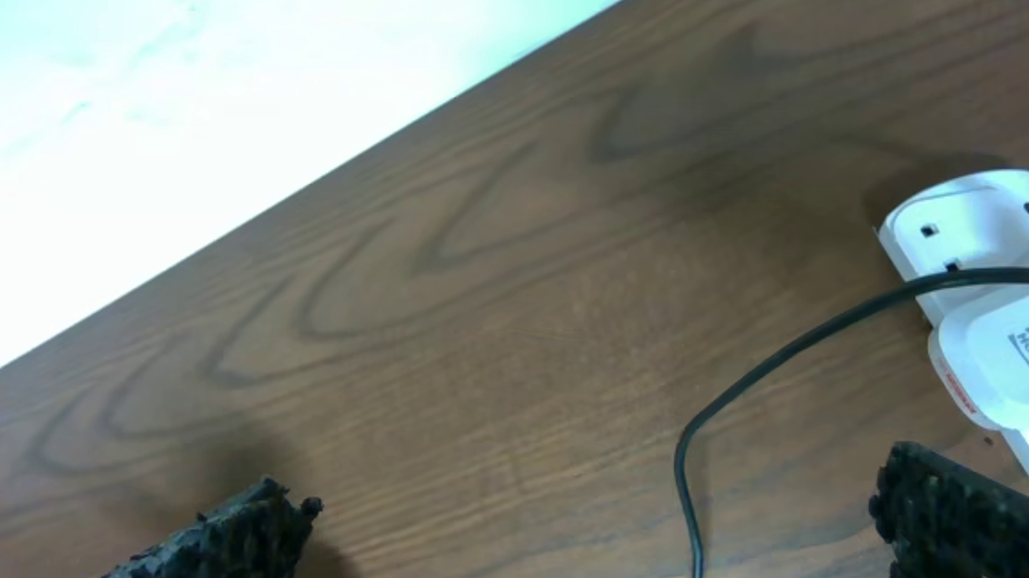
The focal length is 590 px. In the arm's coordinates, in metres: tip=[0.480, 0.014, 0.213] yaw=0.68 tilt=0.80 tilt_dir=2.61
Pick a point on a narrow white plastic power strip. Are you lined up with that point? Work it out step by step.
Narrow white plastic power strip: pixel (984, 222)
Where the gripper would land, going straight down: (715, 498)
Offset right in the picture ~ 0.126 m
Offset up in the picture ~ 0.115 m
Picture right, in the arm's axes = (cos(yaw), sin(yaw)) = (cos(0.68), sin(0.68)) = (0.778, 0.629)
Picture up, in the arm's axes = (-sin(yaw), cos(yaw)) = (-0.629, 0.778)
Move = offset right * picture right + offset up * picture up = 0.126 * (0.778, 0.629) + 0.115 * (-0.629, 0.778) = (0.026, 0.169) m
New position = tip + move = (0.480, 0.014) + (0.026, 0.169) = (0.506, 0.183) m
Length of the move = sqrt(0.026**2 + 0.169**2) = 0.171 m
Lined up (within 0.02 m)? 0.171 >= 0.02, so no
